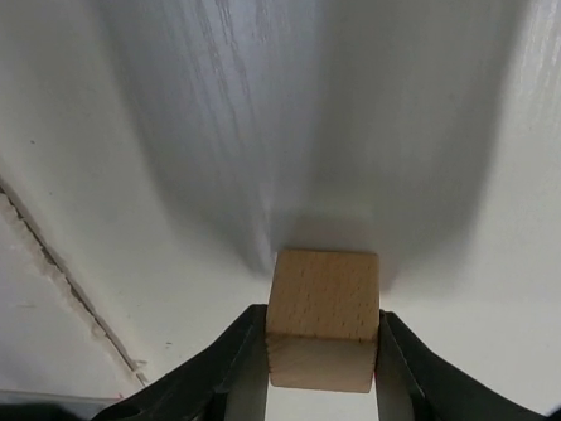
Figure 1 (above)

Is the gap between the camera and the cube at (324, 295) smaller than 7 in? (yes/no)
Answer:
yes
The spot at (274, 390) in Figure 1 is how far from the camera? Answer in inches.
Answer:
roughly 8.3 in
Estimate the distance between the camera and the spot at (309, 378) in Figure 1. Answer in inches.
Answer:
roughly 5.4 in
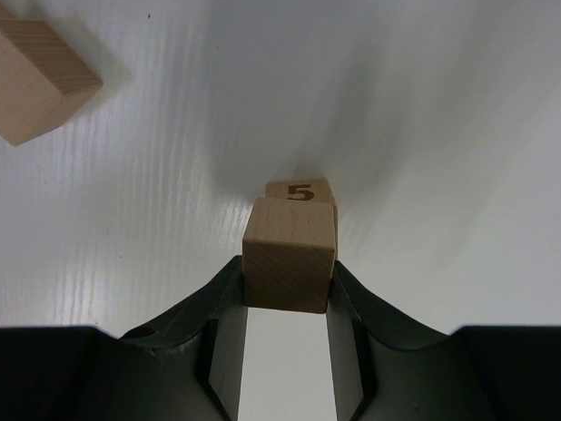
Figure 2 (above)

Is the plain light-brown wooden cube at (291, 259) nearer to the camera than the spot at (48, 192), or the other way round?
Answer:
the plain light-brown wooden cube at (291, 259)
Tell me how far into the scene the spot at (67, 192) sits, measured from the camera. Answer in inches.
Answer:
roughly 6.7 in
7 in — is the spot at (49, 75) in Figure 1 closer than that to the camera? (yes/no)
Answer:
yes
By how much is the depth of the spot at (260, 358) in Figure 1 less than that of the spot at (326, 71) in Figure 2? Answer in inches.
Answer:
1.1 in
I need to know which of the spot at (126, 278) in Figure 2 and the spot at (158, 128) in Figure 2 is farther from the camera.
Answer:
the spot at (126, 278) in Figure 2
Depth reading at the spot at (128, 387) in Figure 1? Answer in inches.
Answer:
roughly 8.6 in
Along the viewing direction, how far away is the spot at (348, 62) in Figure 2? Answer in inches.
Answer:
roughly 5.7 in
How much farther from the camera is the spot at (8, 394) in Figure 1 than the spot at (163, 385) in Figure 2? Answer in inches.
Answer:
7.5 in
